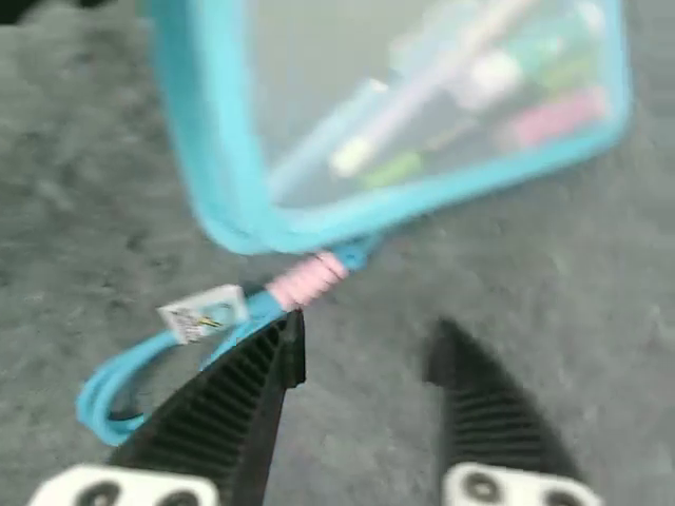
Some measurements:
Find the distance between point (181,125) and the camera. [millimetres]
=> 200 millimetres.
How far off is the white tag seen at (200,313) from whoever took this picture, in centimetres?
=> 20.8 centimetres.
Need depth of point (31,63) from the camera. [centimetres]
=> 19.2 centimetres.
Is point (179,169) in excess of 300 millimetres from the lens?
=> No.
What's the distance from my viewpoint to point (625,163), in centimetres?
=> 25.3 centimetres.
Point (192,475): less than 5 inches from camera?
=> Yes.
